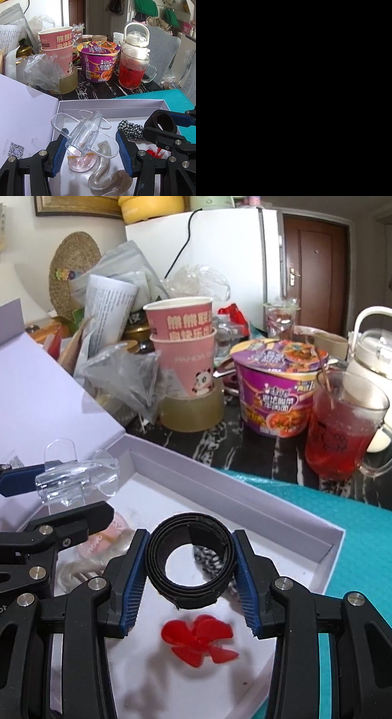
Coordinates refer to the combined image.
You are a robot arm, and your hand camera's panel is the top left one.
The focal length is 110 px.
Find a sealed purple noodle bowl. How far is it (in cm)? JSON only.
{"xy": [98, 60], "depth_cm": 28.3}
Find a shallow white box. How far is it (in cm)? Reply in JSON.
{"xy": [109, 105], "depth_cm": 20.5}
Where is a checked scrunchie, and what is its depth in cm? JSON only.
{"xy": [131, 127], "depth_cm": 18.5}
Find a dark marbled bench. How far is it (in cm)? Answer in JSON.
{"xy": [102, 91], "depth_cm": 31.9}
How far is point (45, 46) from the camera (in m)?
0.212
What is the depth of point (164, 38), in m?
0.447
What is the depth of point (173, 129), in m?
0.108
